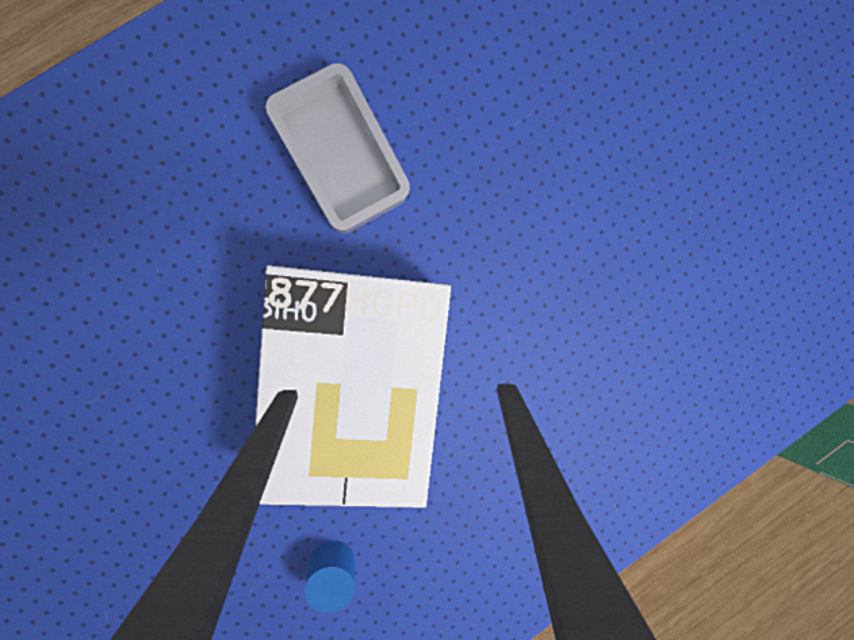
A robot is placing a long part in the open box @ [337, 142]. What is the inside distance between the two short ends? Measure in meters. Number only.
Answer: 0.074
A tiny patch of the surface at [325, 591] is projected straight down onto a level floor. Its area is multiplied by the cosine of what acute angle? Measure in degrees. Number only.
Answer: 0
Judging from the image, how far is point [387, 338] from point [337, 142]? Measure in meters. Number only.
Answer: 0.131
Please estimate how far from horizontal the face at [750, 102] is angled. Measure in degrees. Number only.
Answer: 0
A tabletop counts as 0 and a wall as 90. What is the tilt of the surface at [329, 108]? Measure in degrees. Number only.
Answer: 0
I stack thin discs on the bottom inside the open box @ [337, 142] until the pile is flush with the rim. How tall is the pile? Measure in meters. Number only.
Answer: 0.017
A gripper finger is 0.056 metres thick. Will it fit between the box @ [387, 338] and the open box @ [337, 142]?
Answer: No
